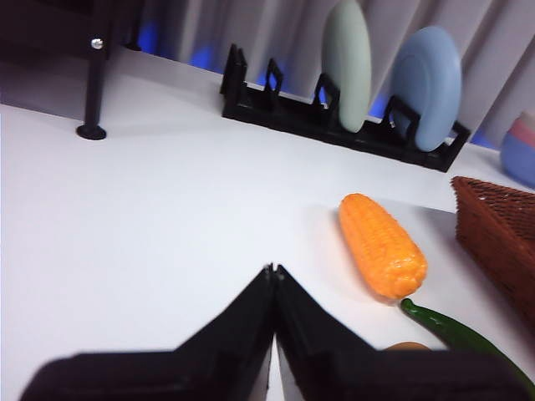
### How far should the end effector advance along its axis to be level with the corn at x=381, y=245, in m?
0.166 metres

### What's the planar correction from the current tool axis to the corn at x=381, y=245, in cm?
8.9 centimetres to the right, then 7.2 centimetres down

